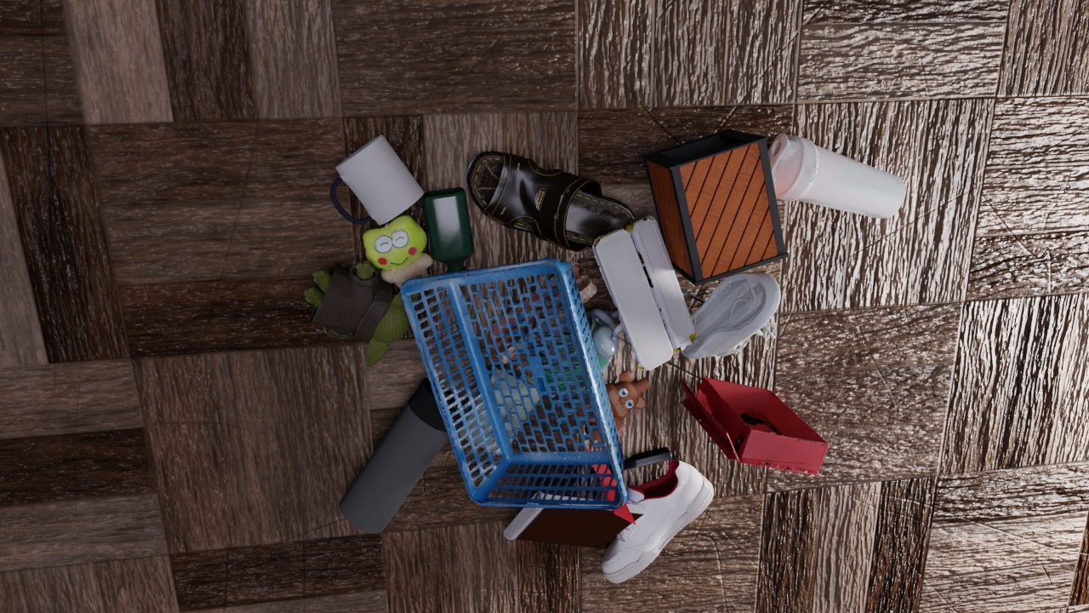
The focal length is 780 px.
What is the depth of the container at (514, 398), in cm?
109.3
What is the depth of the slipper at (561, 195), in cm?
112.8
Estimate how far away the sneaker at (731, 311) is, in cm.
116.4
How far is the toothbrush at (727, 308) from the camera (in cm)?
125.2
